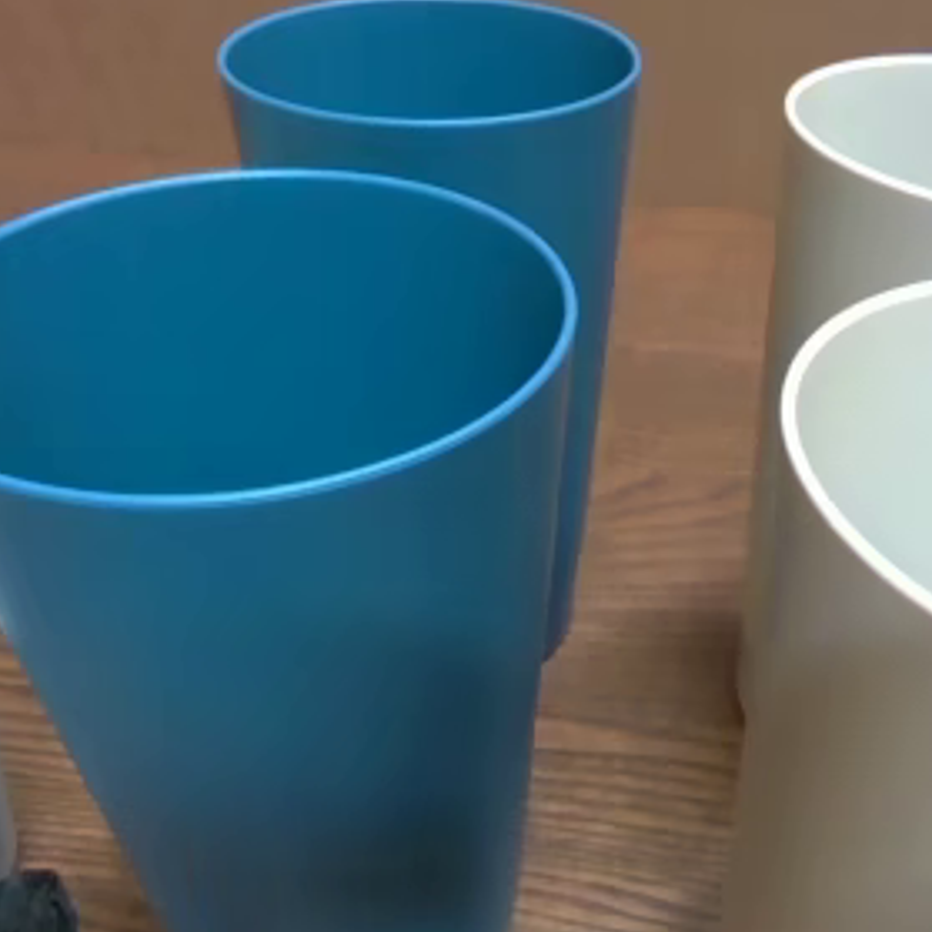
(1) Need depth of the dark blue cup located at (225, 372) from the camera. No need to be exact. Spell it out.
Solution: seven inches
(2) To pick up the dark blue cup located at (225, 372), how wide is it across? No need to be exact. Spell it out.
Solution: three inches
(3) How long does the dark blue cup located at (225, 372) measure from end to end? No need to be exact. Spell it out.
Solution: five inches
